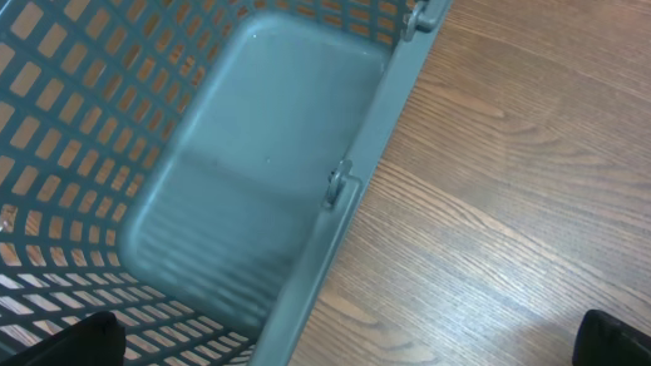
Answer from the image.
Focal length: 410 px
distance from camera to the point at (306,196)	464 millimeters
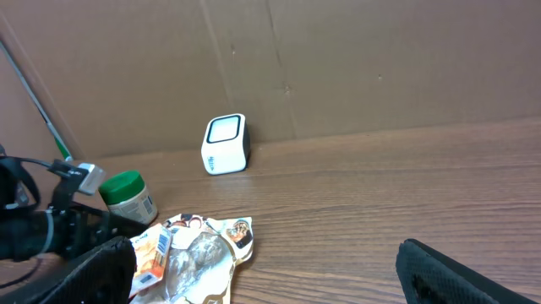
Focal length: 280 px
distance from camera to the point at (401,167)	442 millimeters
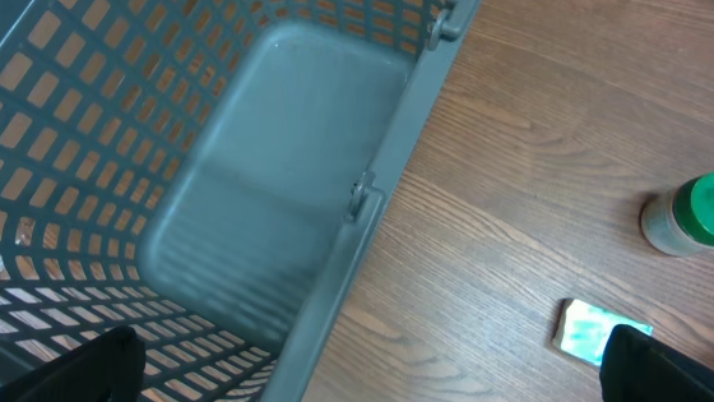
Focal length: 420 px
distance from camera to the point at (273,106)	503 millimeters
